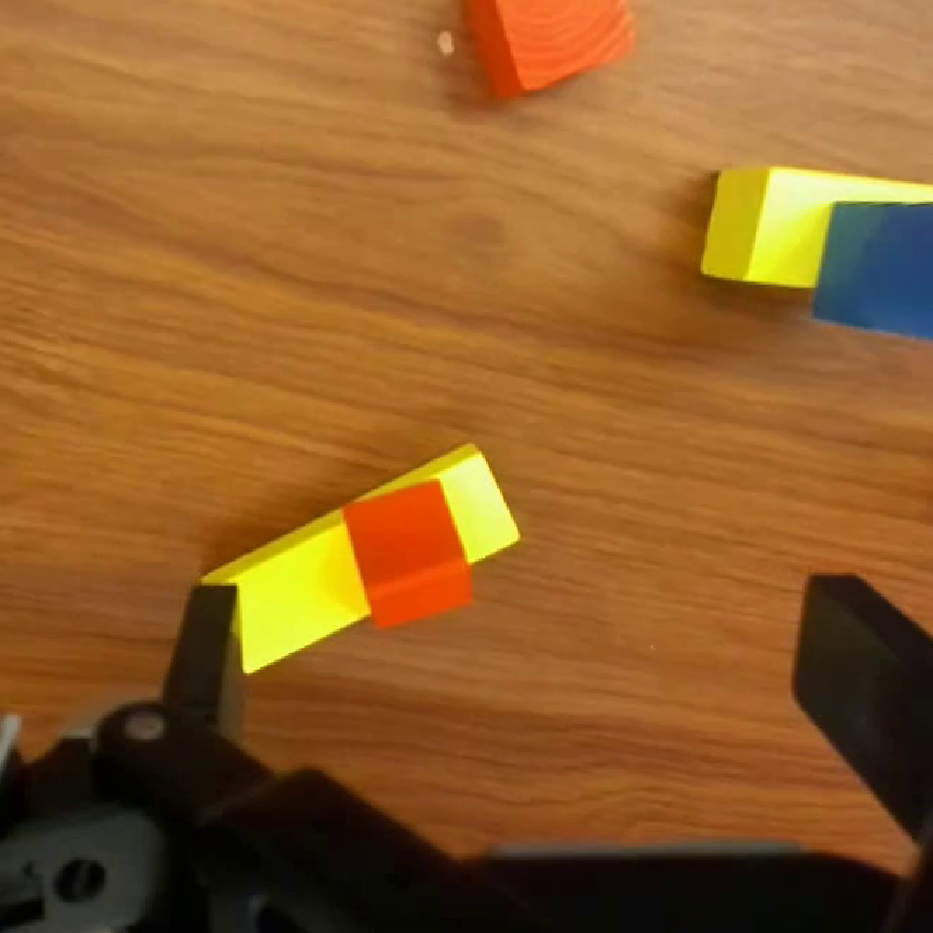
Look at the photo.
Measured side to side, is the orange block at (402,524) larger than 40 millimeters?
no

